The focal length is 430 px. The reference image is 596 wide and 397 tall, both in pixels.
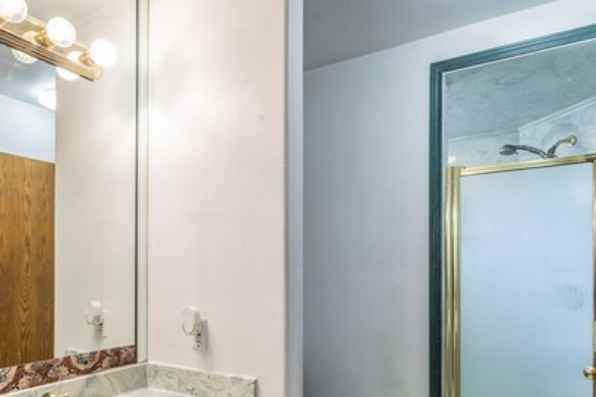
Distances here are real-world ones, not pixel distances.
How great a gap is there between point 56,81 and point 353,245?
5.15ft

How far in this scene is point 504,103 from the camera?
7.80 feet

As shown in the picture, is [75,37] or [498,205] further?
[498,205]

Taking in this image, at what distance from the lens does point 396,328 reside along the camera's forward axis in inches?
85.2

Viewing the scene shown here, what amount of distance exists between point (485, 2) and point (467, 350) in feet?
5.20

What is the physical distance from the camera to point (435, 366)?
80.5 inches

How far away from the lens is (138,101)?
1650 mm

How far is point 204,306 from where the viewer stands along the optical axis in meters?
1.42

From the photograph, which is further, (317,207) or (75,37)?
(317,207)

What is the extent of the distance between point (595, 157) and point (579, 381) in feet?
3.26

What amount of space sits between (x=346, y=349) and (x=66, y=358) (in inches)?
56.0

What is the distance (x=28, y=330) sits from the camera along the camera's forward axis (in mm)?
1251

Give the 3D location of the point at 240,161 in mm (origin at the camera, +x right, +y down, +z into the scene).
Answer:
(-190, -116, 1407)

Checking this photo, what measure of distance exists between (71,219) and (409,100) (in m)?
1.69

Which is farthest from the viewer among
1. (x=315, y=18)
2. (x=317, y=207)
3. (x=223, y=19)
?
(x=317, y=207)

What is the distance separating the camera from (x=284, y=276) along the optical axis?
4.25 ft

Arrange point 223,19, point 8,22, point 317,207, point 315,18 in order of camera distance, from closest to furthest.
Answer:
point 8,22, point 223,19, point 315,18, point 317,207

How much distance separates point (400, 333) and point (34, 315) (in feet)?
5.38

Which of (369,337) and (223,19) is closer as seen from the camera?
(223,19)

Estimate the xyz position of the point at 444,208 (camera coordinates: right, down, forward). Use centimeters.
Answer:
(71, 6, 219)

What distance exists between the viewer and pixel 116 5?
160cm

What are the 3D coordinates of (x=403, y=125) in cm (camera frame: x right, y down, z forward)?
(53, -36, 228)

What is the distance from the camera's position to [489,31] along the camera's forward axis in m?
2.17
